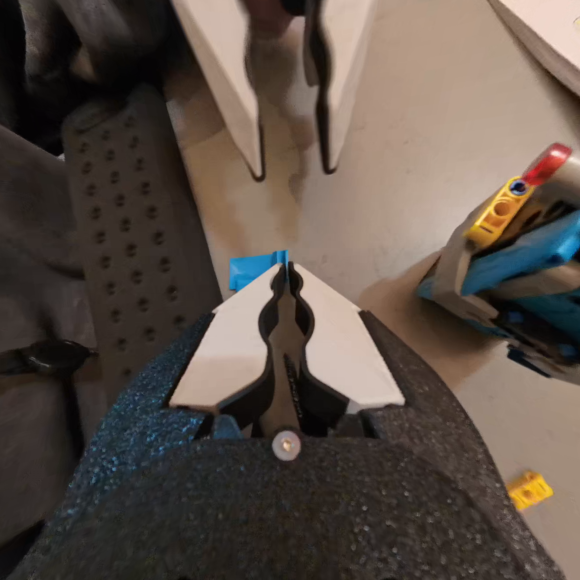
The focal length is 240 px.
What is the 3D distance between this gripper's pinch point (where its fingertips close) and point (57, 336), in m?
0.219

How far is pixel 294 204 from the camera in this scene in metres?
0.179

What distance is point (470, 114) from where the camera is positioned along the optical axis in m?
0.159

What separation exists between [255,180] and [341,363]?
0.505ft

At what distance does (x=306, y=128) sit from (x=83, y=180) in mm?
185

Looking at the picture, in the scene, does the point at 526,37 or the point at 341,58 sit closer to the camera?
the point at 341,58

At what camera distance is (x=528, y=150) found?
0.490ft

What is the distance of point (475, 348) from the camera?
14.2cm

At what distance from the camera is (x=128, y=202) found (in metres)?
0.186

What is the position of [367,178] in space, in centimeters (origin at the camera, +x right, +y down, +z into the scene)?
(5.4, -7.7, 16.9)

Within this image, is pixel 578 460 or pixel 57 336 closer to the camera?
pixel 578 460

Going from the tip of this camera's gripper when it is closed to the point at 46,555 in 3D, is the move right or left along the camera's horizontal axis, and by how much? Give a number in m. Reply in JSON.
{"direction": "left", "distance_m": 0.040}

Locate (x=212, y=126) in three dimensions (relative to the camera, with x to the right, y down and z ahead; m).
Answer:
(-0.064, -0.137, 0.203)

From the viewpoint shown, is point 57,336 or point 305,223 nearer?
point 305,223

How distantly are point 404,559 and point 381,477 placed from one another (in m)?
0.011

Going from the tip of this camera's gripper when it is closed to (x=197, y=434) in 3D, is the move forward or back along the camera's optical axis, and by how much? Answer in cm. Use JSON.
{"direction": "back", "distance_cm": 9.5}

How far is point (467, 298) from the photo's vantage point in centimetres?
8.2

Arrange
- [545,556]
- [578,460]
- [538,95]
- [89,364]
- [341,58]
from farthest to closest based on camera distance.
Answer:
[89,364]
[538,95]
[578,460]
[341,58]
[545,556]

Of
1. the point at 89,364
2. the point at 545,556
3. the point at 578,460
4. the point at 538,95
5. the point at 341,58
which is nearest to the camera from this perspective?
the point at 545,556

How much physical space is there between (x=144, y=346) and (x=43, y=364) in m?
0.062

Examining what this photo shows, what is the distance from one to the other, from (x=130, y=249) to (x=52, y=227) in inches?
3.38

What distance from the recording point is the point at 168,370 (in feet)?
0.237

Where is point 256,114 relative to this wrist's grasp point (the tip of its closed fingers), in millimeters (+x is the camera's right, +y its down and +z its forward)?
(-13, -55, -55)

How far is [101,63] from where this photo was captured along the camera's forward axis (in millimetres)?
184

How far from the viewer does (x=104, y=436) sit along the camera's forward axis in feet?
0.187

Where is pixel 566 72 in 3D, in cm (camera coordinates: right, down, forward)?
(16.2, -12.7, 14.3)
